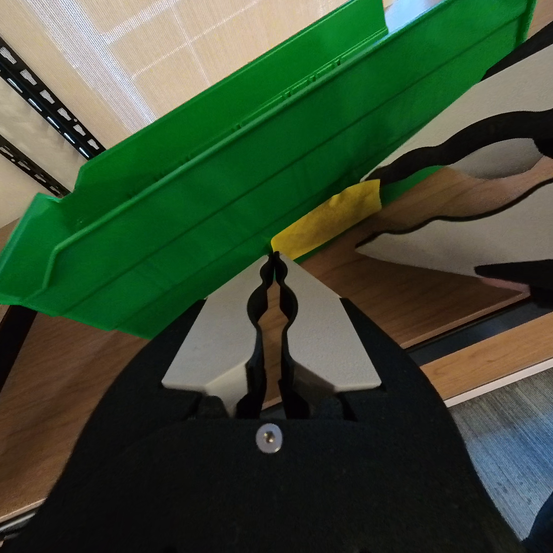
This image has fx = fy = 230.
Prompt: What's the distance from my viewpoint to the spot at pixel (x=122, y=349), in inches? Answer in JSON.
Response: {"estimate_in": 7.5}

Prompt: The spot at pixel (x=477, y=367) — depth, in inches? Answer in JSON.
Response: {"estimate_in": 20.2}

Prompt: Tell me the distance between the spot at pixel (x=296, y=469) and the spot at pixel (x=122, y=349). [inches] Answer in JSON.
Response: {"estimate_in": 7.7}

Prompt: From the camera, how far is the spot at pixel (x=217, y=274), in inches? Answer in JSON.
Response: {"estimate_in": 5.5}

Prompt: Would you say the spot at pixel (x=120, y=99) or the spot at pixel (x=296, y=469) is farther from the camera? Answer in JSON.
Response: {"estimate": "spot at pixel (x=120, y=99)"}

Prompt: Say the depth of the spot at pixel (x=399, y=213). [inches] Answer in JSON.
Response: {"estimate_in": 6.8}

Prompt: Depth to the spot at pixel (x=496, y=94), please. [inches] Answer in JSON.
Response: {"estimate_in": 3.5}

